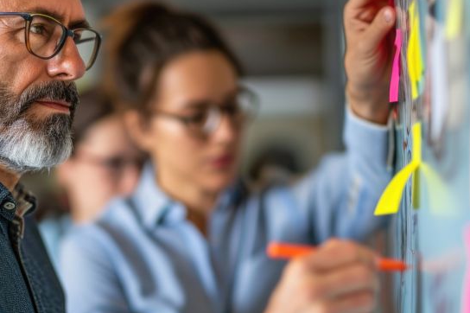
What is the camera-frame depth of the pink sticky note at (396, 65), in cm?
91.2
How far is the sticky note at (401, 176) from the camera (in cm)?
85.7
